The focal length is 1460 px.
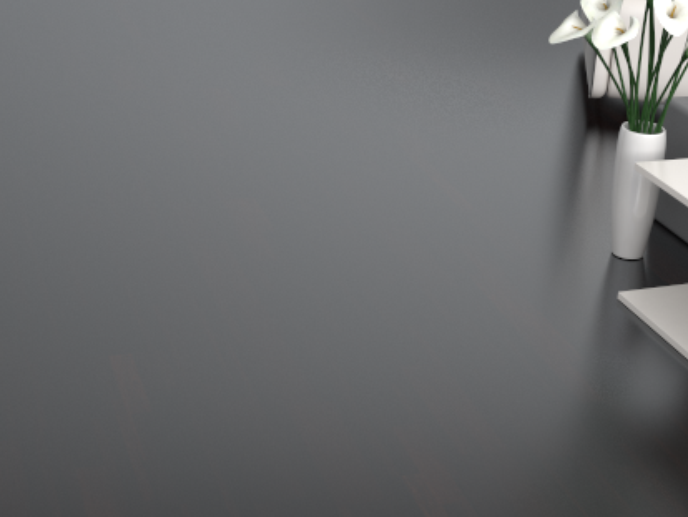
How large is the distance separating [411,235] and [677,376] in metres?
0.80

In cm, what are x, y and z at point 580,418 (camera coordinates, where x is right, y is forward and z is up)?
(43, 274, -29)

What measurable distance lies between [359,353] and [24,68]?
1928 millimetres

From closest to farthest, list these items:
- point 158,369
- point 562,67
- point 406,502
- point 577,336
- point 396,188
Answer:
1. point 406,502
2. point 158,369
3. point 577,336
4. point 396,188
5. point 562,67

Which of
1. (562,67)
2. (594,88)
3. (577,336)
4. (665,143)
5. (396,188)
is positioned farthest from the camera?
(562,67)

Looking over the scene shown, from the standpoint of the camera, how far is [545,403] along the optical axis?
2.78m

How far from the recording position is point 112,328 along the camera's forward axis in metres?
2.96

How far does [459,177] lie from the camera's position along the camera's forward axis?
3.83 metres

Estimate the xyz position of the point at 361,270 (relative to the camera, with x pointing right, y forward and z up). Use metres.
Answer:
(0.04, 3.27, -0.02)

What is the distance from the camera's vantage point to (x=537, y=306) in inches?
124

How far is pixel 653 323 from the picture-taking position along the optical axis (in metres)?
3.08

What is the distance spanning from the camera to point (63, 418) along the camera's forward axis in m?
2.66

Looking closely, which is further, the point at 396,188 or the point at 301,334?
the point at 396,188

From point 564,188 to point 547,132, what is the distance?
0.45 meters

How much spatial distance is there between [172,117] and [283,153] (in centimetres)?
39

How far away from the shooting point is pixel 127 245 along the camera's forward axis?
10.9ft

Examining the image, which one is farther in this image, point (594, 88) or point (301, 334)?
point (594, 88)

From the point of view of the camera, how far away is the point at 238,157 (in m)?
3.86

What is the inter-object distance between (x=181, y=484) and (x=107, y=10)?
2903mm

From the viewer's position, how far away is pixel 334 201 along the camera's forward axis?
3620mm

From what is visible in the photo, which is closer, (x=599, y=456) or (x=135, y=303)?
(x=599, y=456)

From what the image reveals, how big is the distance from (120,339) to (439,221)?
3.04 ft

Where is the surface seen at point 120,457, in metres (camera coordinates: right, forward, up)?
(-0.36, 2.56, -0.31)
